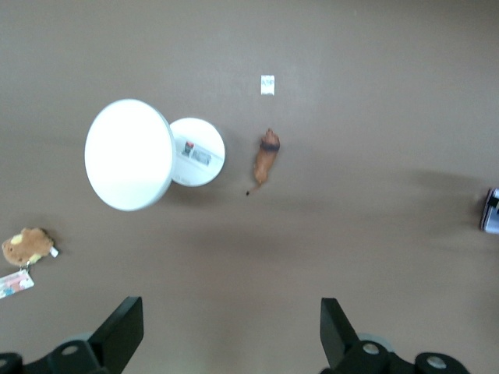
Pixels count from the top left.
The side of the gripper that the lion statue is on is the right.
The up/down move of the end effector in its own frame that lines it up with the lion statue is 85 millimeters up.
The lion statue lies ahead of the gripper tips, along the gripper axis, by 373 millimeters.
